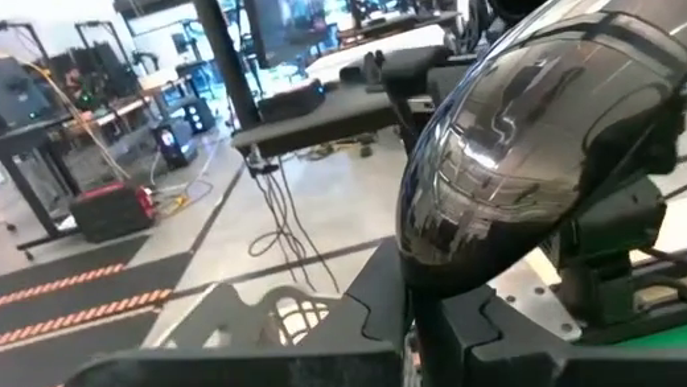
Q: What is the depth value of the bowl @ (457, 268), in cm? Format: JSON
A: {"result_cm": 7.1}
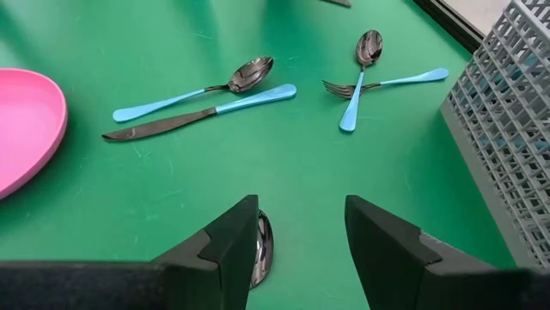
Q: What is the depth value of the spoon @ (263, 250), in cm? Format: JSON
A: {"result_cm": 23.3}
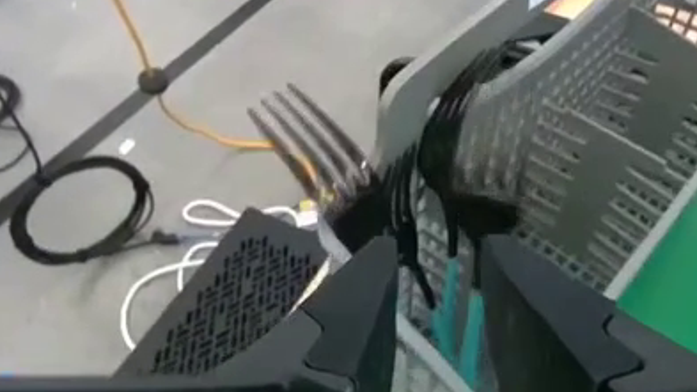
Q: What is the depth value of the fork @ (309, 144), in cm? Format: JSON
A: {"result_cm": 21.2}
